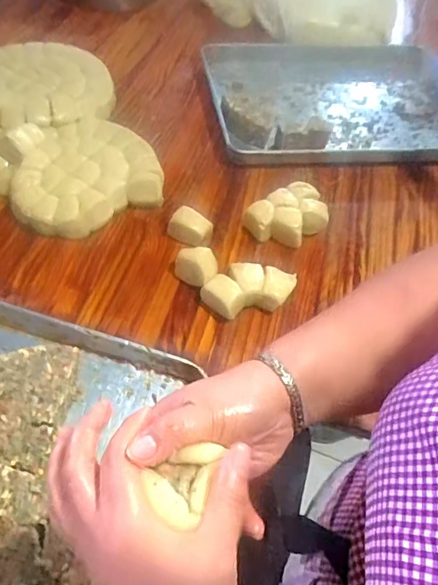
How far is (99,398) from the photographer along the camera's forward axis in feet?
2.085

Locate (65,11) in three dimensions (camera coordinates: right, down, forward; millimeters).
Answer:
(-460, -842, 1262)

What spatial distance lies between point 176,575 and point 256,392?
0.384ft

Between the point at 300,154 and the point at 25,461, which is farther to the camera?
the point at 300,154

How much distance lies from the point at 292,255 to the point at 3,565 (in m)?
0.590

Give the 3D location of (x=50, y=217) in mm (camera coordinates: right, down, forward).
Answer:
(-277, -122, 713)

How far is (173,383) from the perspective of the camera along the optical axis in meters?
0.668

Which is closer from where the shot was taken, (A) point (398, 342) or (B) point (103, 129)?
(A) point (398, 342)

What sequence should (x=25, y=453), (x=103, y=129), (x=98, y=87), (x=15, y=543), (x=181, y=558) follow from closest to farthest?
(x=181, y=558), (x=15, y=543), (x=25, y=453), (x=103, y=129), (x=98, y=87)

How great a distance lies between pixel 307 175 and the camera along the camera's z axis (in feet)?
3.049

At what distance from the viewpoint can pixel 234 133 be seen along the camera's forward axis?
3.068 feet

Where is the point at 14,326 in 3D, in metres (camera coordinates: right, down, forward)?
(-0.315, 0.052, 0.674)

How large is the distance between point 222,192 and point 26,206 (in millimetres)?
364

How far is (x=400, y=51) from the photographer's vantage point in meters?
1.160

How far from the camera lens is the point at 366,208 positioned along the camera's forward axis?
2.917 feet

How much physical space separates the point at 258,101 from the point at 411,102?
383mm

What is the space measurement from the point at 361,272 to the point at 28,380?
557 millimetres

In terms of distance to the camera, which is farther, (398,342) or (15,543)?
(15,543)

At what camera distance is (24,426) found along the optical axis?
0.557m

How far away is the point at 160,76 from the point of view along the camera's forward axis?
3.421 feet

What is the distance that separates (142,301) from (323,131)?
1.806ft

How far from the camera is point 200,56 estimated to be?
1107 millimetres

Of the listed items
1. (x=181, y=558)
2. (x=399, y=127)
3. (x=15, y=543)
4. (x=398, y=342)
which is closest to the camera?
(x=181, y=558)
